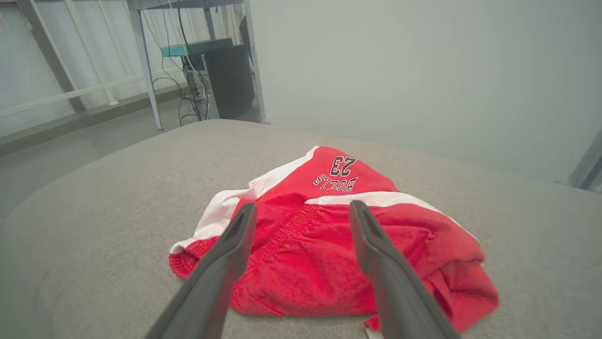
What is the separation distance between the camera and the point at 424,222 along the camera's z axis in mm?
179

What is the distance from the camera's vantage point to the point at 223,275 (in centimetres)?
7.2

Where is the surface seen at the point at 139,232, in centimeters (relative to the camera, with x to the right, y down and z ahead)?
(-20.1, 5.5, 28.9)

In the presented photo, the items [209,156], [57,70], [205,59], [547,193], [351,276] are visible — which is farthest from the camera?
[57,70]

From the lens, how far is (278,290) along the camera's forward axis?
182mm

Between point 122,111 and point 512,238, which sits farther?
point 122,111

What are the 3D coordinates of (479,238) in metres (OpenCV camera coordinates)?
(0.187, 0.052, 0.238)

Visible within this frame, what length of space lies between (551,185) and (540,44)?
13.86 inches

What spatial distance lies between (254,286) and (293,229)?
6.4cm

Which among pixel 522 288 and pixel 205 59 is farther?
pixel 205 59

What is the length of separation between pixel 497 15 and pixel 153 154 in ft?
2.549

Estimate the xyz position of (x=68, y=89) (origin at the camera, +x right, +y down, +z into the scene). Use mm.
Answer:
(-2015, -868, 1941)

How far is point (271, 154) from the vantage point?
0.424 meters

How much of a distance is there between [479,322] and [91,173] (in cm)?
61.0

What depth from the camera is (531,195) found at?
30.0 centimetres

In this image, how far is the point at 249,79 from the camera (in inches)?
75.59

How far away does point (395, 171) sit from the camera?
14.05 inches

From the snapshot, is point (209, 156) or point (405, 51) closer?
point (209, 156)

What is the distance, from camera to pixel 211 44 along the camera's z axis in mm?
1467

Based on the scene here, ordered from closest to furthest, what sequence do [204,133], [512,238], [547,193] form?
1. [512,238]
2. [547,193]
3. [204,133]

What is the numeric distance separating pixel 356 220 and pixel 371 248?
1.7 cm

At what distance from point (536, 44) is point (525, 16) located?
0.203 ft

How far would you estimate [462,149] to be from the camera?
0.643 metres
